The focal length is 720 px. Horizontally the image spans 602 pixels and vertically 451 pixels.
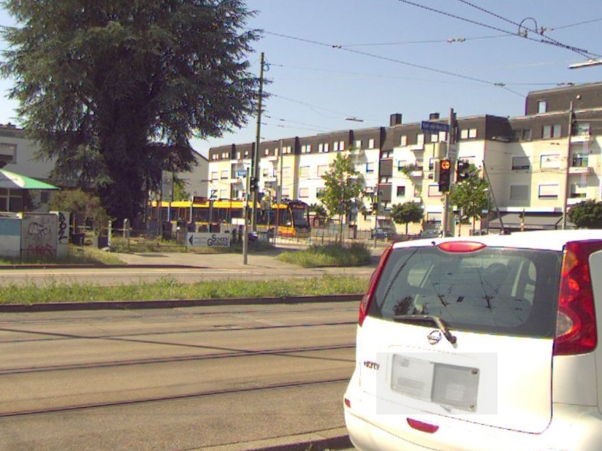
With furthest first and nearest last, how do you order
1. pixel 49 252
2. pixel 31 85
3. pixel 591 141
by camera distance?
pixel 591 141
pixel 31 85
pixel 49 252

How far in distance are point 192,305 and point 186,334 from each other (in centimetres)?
276

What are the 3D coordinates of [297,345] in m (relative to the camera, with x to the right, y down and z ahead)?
(-0.07, 1.40, 8.81)

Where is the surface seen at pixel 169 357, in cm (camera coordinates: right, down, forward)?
(-141, 136, 753)

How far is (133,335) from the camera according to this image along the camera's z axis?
340 inches

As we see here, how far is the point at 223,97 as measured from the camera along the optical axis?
36.8 metres

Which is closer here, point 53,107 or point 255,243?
point 255,243

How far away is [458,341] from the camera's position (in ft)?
12.1

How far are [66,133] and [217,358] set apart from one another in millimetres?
33399

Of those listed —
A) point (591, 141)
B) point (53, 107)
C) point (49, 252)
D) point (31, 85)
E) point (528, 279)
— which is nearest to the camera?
point (528, 279)

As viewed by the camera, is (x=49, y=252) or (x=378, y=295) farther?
(x=49, y=252)

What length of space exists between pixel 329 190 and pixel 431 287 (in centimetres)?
7350

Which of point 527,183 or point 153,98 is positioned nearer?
point 153,98

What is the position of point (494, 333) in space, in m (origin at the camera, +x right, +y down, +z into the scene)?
(0.90, 0.49, 3.62)

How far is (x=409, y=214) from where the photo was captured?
258 feet

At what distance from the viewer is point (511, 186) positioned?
3046 inches

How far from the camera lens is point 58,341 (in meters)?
7.85

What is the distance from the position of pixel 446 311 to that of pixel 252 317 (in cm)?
715

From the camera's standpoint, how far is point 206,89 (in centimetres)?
3380

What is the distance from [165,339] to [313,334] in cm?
211

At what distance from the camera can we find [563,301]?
11.8 ft

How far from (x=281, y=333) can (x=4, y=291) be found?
4.40 meters

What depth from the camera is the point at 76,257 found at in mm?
21956
